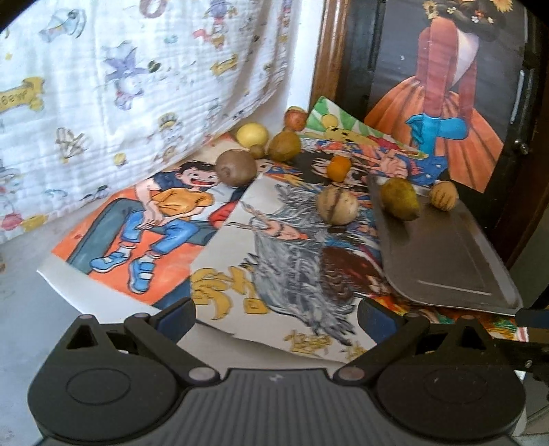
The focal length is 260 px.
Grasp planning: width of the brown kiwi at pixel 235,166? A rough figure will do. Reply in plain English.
Best guess: 6 centimeters.
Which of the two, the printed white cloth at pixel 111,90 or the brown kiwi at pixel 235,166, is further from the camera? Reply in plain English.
the brown kiwi
